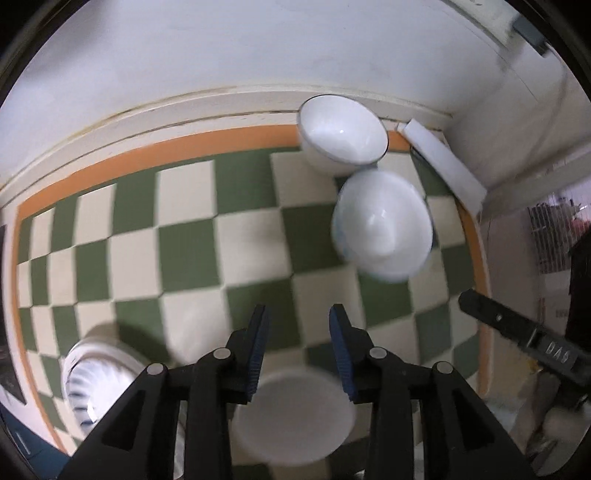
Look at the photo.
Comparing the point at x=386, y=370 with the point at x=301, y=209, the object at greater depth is the point at x=301, y=209.
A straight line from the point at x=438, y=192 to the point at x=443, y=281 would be 16.6cm long.
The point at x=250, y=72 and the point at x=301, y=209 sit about 22.7cm from each other.
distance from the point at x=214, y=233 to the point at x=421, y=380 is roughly 25.5cm
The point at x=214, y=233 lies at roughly 26.0cm from the camera.
